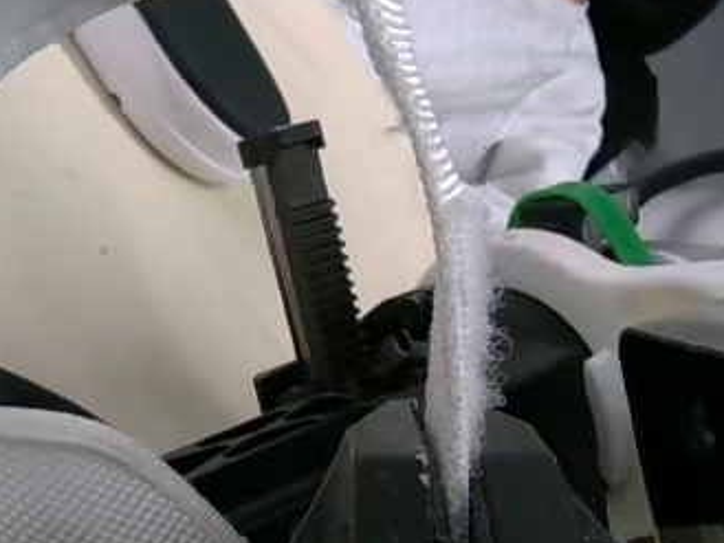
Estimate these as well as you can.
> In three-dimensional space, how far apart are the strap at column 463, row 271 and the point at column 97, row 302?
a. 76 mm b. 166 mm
b
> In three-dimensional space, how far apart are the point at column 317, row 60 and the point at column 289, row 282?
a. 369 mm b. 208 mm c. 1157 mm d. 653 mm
a
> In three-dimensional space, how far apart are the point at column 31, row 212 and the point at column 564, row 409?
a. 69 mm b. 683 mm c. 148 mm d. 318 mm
c
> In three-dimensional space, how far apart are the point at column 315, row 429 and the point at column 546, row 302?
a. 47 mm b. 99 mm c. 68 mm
a
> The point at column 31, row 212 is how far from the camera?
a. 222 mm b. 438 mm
a
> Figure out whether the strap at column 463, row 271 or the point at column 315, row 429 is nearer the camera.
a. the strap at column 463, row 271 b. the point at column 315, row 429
a
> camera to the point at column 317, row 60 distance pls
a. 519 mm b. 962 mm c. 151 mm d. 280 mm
a
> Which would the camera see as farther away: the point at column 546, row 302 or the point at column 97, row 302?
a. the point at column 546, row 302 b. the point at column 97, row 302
b
